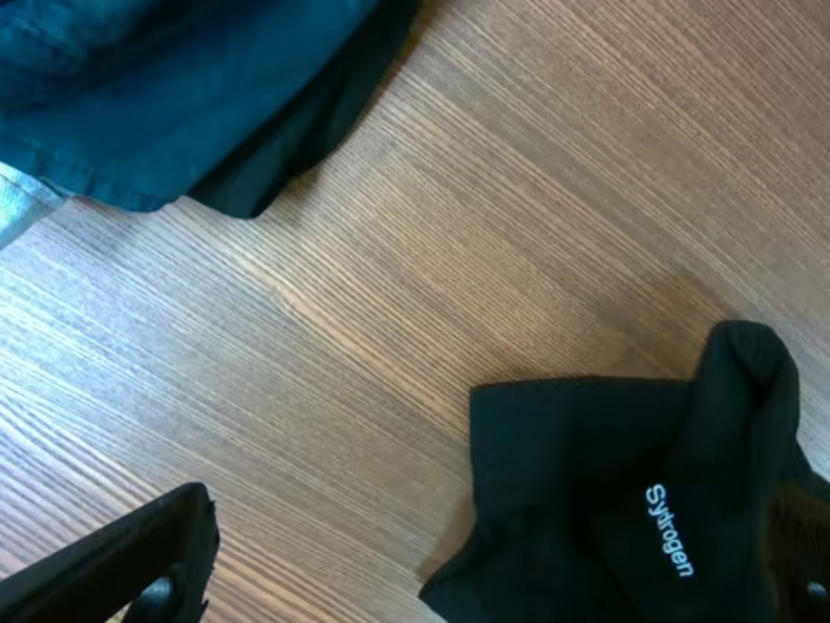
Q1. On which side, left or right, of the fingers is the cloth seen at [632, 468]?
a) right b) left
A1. a)

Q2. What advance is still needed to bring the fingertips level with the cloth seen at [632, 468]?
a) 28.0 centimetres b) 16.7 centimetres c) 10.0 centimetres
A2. b)

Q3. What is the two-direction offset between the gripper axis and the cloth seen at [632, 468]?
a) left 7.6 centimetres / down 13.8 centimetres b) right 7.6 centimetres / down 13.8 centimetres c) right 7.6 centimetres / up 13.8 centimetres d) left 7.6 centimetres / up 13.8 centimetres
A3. b)

